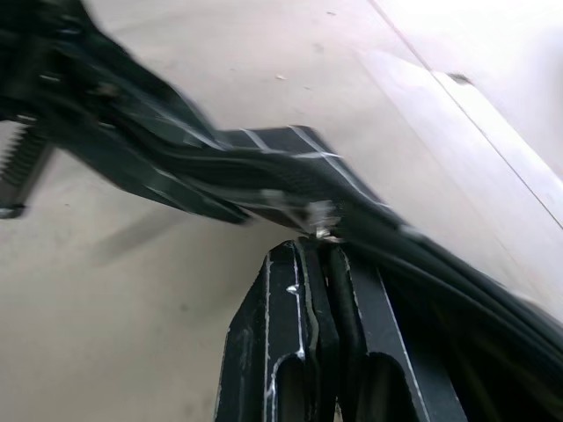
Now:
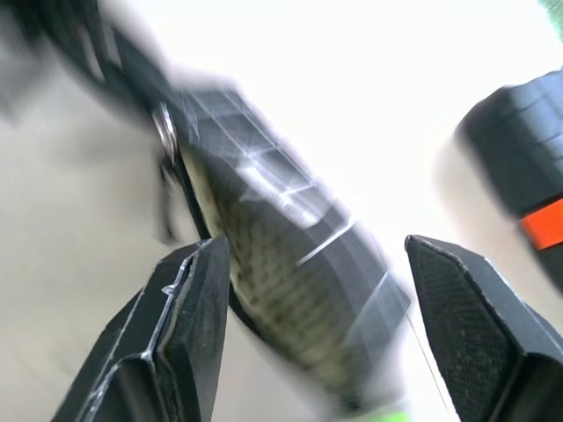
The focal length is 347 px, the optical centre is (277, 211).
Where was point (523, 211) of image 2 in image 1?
out of view
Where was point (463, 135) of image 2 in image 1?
out of view
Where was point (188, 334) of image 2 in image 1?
on the gripper
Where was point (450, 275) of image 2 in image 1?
on the gripper
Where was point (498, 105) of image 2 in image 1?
out of view
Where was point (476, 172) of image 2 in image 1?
out of view
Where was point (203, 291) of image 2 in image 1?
on the gripper
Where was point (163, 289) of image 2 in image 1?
on the gripper
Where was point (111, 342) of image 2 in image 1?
on the gripper
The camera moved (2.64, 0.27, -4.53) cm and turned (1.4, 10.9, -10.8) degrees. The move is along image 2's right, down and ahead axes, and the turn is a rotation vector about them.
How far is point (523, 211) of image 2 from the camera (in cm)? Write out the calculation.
Match in image 1: out of view, so can't triangulate
Depth by eye ≈ 26.7 cm
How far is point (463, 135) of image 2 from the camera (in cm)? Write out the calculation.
Match in image 1: out of view, so can't triangulate
Depth by eye ≈ 29.6 cm
